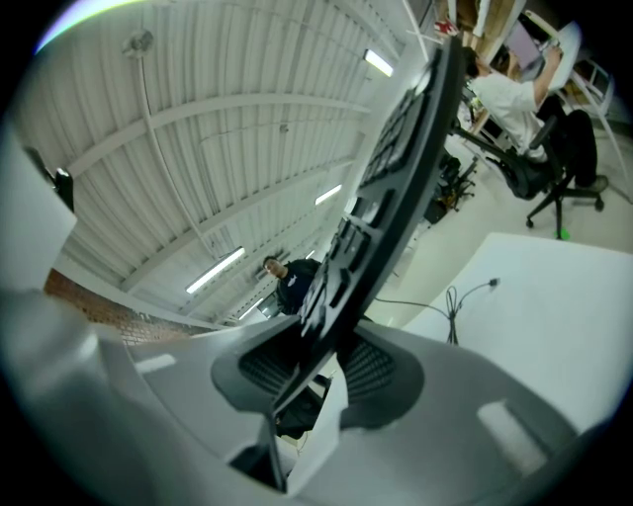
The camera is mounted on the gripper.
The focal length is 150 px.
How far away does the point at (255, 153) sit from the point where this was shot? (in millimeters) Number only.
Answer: 1807
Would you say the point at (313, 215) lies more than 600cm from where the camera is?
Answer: no
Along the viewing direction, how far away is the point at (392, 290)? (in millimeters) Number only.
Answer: 2525
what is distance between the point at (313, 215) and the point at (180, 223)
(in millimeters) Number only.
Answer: 3719
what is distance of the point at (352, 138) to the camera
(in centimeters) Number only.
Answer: 343.7
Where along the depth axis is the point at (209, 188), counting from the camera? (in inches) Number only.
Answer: 62.9
